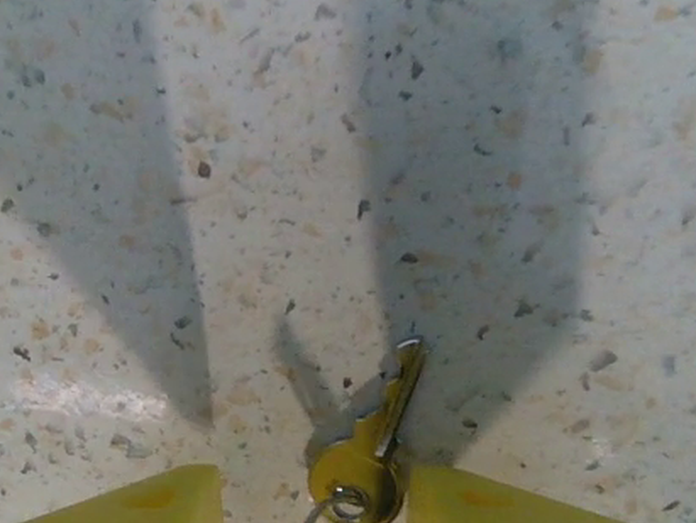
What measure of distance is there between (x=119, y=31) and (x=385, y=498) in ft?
0.24

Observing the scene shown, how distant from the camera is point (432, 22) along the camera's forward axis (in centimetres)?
8.2

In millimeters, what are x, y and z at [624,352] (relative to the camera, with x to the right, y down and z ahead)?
(36, 12, 90)

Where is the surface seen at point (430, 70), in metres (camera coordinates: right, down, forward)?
(0.010, -0.024, 0.084)

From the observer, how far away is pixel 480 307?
0.09 m

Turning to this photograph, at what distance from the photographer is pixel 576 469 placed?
94 mm

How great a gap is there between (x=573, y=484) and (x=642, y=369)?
1.9 centimetres

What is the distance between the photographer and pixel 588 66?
82 mm

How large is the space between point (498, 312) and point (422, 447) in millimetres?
22

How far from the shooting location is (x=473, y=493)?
82mm

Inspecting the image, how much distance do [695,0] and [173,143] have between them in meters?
0.07

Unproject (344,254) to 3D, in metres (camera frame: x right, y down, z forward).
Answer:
(-0.001, -0.001, 0.090)

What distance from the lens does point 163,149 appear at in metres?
0.09

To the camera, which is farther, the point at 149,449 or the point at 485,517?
the point at 149,449

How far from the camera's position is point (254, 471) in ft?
0.32

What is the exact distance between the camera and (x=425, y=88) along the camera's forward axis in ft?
0.28

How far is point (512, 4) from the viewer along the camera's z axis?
8.1cm

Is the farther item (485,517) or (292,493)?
(292,493)

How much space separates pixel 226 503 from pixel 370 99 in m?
0.06

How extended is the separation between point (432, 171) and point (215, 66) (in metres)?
0.03
